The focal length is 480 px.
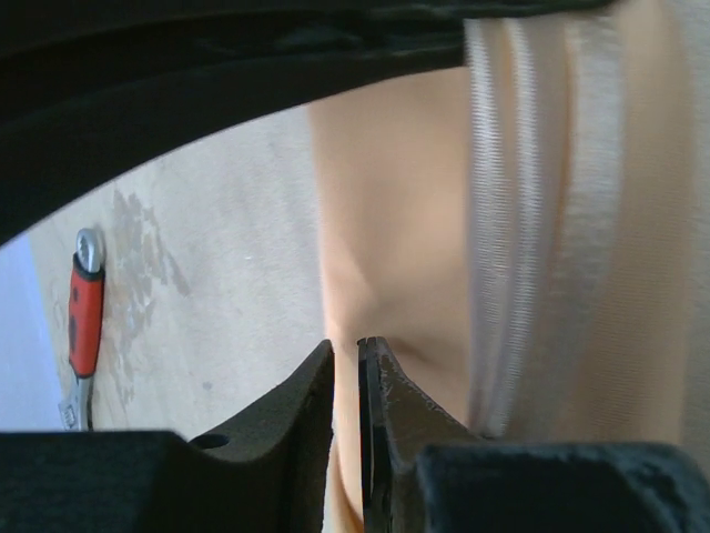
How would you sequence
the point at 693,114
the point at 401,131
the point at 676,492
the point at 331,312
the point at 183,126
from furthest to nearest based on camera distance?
the point at 331,312
the point at 401,131
the point at 693,114
the point at 183,126
the point at 676,492

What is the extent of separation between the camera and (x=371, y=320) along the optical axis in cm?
15.8

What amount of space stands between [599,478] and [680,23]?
0.355 feet

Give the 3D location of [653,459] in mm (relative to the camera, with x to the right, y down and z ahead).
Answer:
(21, 14, 33)

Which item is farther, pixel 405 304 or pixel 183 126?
pixel 405 304

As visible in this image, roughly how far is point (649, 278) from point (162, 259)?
0.264 m

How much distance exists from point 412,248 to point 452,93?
4.7 cm

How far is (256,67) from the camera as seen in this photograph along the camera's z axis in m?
0.068

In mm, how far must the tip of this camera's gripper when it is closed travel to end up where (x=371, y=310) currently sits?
16

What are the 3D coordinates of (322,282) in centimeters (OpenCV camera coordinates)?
(-1.3, 0.6, 19.1)

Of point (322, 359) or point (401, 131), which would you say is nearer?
point (322, 359)

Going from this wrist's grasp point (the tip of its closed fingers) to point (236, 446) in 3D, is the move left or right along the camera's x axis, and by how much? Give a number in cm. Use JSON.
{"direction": "left", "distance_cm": 1.8}

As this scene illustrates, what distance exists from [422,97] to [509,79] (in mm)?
72

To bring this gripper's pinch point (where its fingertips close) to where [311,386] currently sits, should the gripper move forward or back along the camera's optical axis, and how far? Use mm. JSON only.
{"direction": "back", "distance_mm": 43}

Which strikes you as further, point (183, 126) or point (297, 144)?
point (297, 144)

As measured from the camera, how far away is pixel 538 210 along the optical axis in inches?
3.20

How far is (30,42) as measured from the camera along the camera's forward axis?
5.2cm

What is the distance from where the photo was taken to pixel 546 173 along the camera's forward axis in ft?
0.258

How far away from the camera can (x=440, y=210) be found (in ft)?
0.468

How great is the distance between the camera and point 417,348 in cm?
15.2

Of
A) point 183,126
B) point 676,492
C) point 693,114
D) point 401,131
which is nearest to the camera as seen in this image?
point 676,492

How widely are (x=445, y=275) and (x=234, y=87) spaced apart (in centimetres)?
9.1

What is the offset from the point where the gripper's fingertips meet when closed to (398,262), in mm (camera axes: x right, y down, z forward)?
(14, -28, 4)

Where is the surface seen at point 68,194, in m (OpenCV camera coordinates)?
(-0.041, -0.010, 0.070)

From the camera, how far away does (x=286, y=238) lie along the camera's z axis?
0.672 ft

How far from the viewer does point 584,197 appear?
80mm

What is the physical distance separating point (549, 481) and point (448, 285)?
0.371ft
